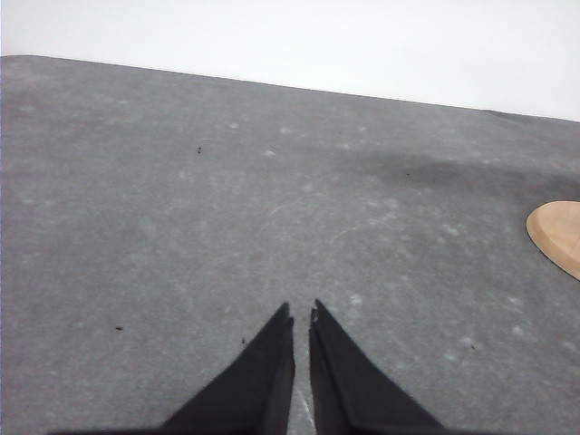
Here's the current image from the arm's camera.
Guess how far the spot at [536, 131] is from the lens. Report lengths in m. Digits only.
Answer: 0.675
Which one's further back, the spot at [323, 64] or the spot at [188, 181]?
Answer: spot at [323, 64]
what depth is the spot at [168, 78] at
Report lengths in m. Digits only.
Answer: 0.649
